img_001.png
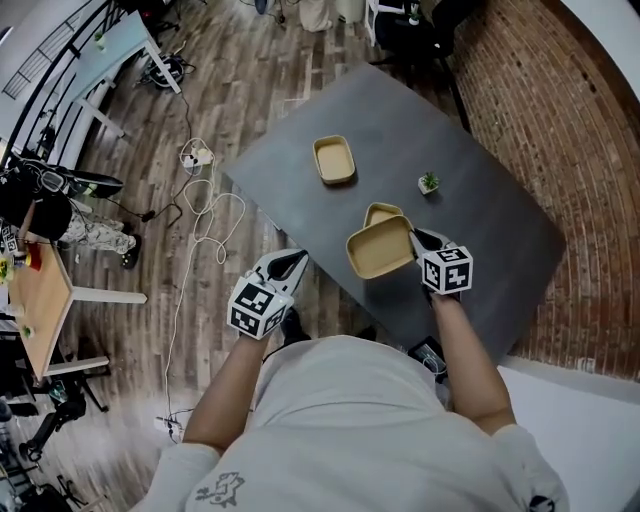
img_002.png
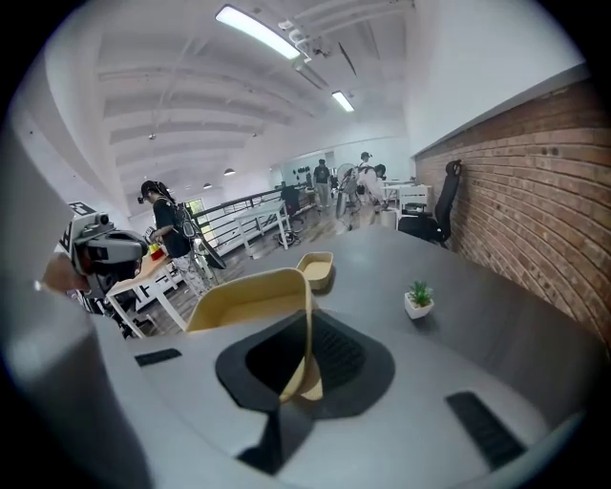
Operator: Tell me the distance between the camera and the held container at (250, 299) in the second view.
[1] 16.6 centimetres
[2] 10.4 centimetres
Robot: 1
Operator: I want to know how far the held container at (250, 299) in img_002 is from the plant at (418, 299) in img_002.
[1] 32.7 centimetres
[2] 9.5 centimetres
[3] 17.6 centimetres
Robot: 1
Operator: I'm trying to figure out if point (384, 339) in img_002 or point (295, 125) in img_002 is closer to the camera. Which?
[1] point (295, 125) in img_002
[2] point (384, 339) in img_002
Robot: 2
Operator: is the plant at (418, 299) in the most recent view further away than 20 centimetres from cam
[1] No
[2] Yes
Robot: 2
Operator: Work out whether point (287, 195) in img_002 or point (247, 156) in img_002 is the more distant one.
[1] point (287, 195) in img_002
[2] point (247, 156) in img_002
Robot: 2
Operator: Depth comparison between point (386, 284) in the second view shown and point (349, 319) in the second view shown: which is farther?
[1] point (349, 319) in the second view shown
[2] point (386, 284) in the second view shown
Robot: 2
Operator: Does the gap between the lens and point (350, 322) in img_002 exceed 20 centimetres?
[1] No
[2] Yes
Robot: 2
